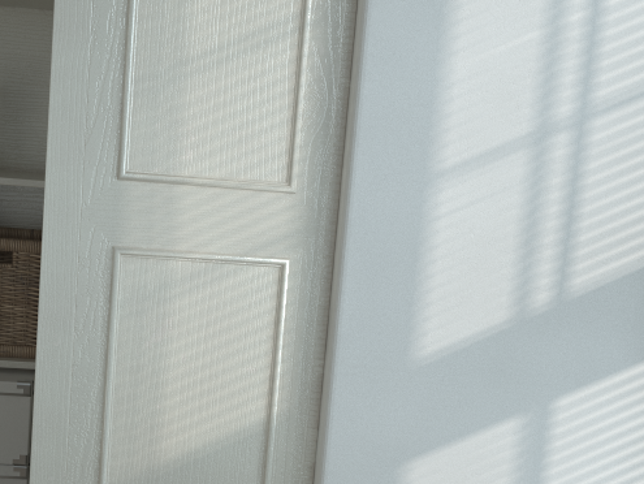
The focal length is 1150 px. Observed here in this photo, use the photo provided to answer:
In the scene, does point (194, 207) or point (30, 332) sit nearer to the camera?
point (194, 207)

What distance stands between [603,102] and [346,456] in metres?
0.60

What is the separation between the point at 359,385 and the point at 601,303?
0.36m

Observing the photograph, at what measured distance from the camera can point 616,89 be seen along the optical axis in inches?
63.1

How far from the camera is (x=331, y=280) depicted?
1.61 metres

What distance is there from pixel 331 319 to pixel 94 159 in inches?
15.3

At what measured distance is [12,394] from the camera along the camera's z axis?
2.48 m

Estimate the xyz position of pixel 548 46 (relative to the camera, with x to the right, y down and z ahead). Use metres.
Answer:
(0.30, -0.26, 1.58)

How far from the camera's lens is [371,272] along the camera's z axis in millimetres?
1579

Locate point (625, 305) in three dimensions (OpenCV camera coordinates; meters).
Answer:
(0.43, 0.09, 1.64)

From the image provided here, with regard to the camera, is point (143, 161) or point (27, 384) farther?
point (27, 384)

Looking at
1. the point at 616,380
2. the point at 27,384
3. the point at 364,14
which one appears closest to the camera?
the point at 364,14

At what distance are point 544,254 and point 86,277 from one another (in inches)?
24.8

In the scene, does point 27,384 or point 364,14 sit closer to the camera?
point 364,14

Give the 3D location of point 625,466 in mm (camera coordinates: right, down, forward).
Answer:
(437, 324, 1665)

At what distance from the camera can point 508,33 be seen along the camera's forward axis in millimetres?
1573

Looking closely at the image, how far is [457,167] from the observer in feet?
5.19

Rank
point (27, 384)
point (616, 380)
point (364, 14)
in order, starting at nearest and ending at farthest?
point (364, 14) → point (616, 380) → point (27, 384)

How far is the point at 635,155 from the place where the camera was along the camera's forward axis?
1.62 metres

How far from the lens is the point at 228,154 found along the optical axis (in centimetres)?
157

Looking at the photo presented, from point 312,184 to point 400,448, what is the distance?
0.39m

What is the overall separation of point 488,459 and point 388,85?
1.78ft

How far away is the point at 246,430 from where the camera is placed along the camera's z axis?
1.61m
